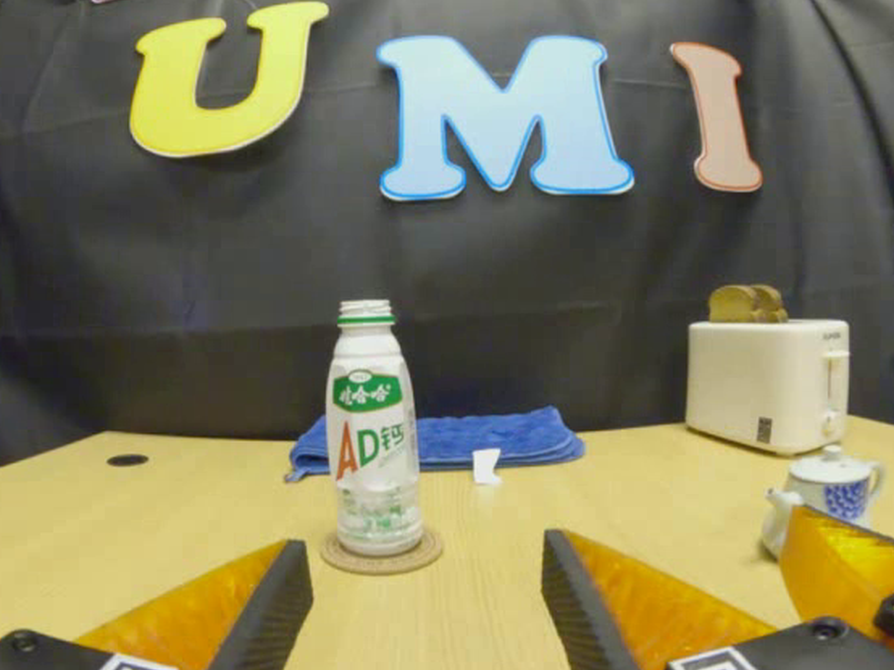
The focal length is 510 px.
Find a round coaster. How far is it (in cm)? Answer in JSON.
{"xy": [399, 562], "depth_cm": 35.4}
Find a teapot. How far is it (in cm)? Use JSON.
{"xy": [823, 491], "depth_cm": 23.3}
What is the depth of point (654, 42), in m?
0.70
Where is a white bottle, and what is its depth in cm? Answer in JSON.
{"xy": [373, 430], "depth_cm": 34.5}
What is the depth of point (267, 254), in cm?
70.5
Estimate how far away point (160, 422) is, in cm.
72.6
